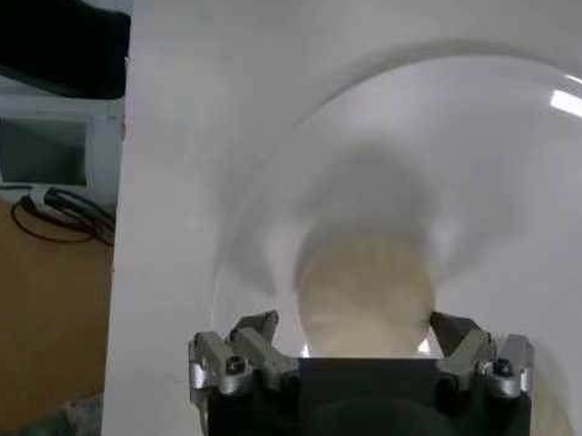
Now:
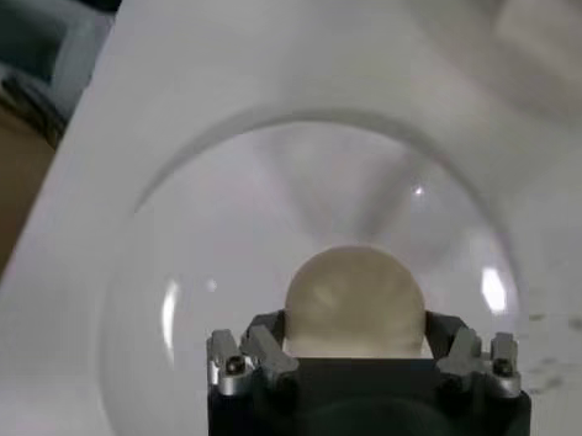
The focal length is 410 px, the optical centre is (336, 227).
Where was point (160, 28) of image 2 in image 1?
[181, 50]
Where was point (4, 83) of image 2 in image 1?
[47, 201]
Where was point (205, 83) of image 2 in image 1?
[247, 89]
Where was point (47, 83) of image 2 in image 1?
[84, 185]
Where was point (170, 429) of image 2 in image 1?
out of view
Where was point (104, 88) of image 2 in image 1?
[144, 135]
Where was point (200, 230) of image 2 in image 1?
[300, 253]
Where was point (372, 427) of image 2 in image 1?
on the gripper
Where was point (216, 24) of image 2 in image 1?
[237, 22]
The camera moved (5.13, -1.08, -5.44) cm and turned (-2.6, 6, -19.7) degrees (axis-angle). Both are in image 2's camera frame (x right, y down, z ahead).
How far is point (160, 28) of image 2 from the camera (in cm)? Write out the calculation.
Match in image 1: (181, 50)
Lens distortion: small
With the camera's turn undone = (181, 50) rotated by (2.6, -6, 19.7) degrees = (204, -32)
Parallax in y = -32 - 28 = -60 px
Pixels from centre = -32 - 227 = -259 px
Depth = (focal length * move down - pixels from centre * move ahead) / parallax = (410 * (-1.08) - (-259) * (-5.44)) / (-60) = (-442.8 - 1408.96) / (-60) = -1851.76 / (-60) = 30.9 cm
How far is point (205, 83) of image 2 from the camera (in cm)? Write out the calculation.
Match in image 1: (247, 89)
Lens distortion: small
With the camera's turn undone = (247, 89) rotated by (2.6, -6, 19.7) degrees = (258, 34)
Parallax in x = 258 - 205 = 53 px
Pixels from centre = 258 - 336 = -78 px
Depth = (focal length * move right - pixels from centre * move ahead) / parallax = (410 * 5.13 - (-78) * (-5.44)) / 53 = (2103.3 - 424.32) / 53 = 1678.98 / 53 = 31.7 cm
